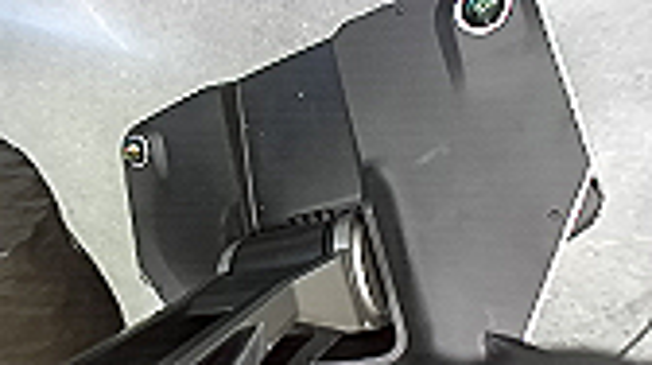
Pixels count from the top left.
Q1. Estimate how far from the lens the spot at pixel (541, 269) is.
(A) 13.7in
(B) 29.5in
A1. (A) 13.7in

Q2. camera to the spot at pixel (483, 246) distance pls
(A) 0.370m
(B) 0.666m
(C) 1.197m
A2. (A) 0.370m

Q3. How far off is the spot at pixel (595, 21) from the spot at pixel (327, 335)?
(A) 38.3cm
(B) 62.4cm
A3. (B) 62.4cm

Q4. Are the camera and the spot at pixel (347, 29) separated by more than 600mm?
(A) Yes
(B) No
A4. (B) No

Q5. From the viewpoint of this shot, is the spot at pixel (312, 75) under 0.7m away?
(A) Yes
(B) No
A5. (A) Yes

